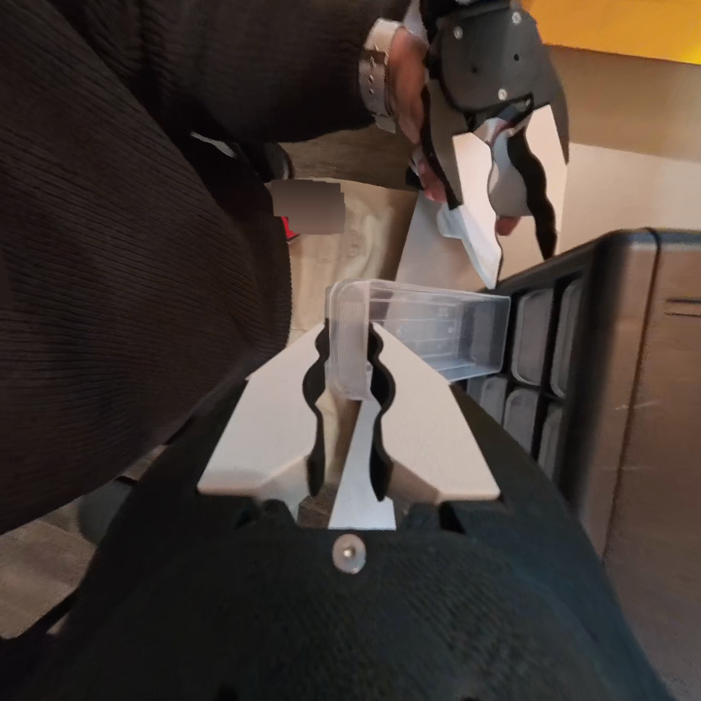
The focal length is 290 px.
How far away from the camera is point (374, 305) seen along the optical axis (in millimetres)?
185

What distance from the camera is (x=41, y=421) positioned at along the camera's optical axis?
19.7cm

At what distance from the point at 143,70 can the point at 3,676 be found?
0.993 m

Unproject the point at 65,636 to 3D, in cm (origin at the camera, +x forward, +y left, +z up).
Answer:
(4.4, 4.3, -4.3)

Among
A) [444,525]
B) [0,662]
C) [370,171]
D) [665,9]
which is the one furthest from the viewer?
[370,171]

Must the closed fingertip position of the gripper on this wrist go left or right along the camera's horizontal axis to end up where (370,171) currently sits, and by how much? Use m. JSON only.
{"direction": "right", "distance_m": 0.068}

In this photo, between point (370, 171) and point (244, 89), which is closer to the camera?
point (244, 89)

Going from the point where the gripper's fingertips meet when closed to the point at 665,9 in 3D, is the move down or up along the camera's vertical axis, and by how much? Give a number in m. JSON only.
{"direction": "up", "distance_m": 0.252}

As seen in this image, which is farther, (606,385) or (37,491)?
(37,491)

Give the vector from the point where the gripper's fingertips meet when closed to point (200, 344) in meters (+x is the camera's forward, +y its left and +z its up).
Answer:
(0.157, 0.158, -0.008)

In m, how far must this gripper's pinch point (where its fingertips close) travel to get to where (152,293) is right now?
0.196

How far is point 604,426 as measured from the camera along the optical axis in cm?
11.0

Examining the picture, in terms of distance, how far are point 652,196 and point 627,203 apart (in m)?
0.021

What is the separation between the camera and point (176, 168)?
24.2 cm

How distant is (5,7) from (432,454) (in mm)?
297

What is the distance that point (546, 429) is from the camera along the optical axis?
0.157m

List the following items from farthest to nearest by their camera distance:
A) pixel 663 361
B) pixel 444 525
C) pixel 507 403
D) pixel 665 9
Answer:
pixel 665 9 → pixel 507 403 → pixel 663 361 → pixel 444 525

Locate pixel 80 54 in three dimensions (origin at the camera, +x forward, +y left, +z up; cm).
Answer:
(18.0, 16.5, 18.1)

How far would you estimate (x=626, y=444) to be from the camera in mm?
108

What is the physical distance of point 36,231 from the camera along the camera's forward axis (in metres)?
0.178

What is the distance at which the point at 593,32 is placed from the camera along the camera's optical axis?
0.259 m

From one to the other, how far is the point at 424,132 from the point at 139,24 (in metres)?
0.240

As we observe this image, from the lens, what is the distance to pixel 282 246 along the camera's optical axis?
1.242 ft

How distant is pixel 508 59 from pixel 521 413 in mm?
218

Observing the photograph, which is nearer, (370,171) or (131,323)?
(131,323)

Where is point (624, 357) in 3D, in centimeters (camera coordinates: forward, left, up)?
(10.7, -9.9, -0.3)

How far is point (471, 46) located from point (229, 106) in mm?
210
